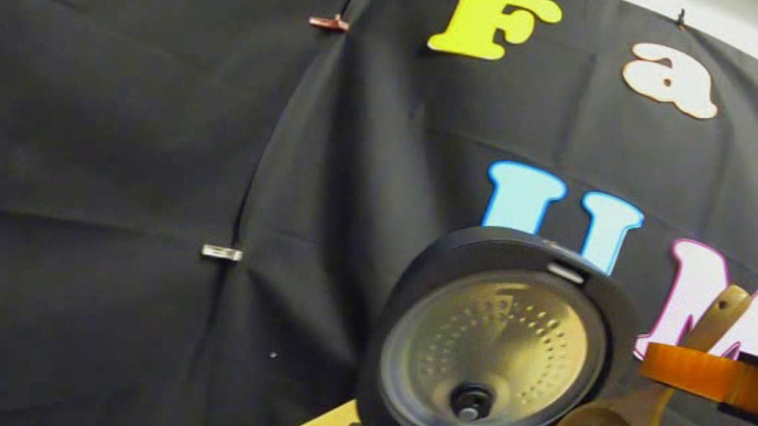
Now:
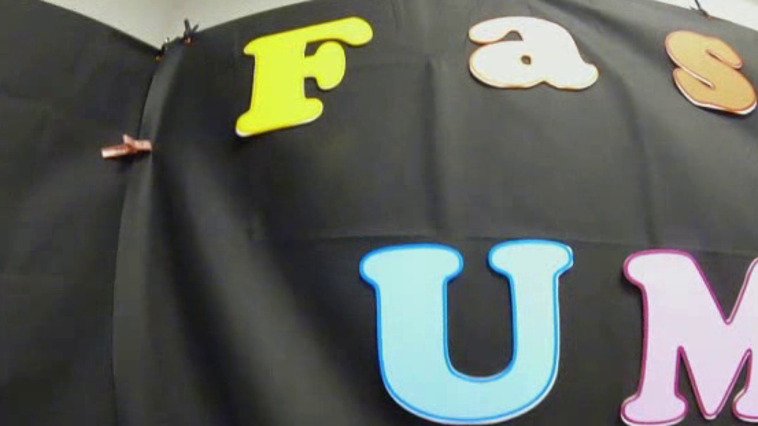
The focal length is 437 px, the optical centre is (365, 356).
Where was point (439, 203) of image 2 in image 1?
[564, 149]
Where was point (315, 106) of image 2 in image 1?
[498, 50]
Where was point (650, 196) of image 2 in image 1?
[713, 207]
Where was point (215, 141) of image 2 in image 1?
[404, 44]
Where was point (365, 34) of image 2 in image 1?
[555, 16]
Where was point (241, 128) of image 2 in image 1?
[433, 43]
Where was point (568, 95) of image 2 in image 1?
[686, 117]
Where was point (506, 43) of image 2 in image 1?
[658, 64]
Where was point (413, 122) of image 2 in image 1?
[569, 89]
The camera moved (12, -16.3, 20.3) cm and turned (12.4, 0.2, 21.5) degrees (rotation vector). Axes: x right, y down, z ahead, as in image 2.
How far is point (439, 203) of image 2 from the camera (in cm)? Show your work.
Same point in image 1: (564, 149)
Lens distortion: too large to triangulate
Estimated depth ≈ 64.7 cm
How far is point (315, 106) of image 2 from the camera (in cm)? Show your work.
Same point in image 1: (498, 50)
Lens distortion: too large to triangulate
Estimated depth ≈ 70.6 cm
